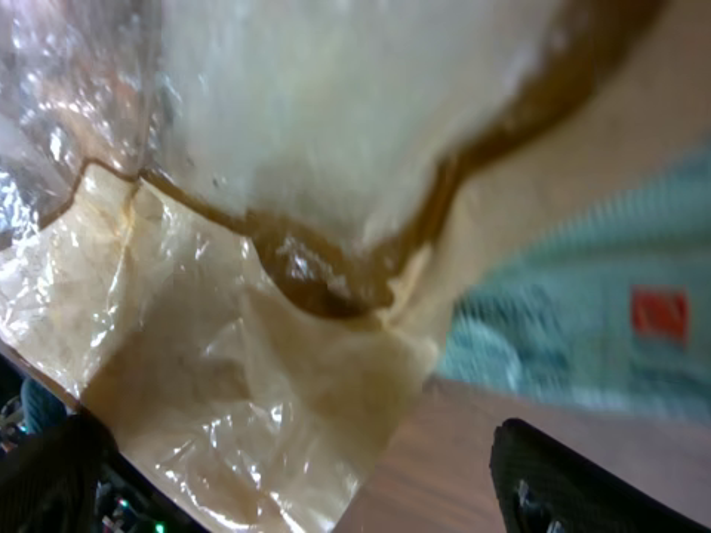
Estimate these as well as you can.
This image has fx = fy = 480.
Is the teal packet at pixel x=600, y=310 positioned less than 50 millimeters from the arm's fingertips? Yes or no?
No.
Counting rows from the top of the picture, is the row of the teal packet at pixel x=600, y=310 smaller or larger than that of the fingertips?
Smaller.
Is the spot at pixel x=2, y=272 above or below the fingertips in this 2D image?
Above.
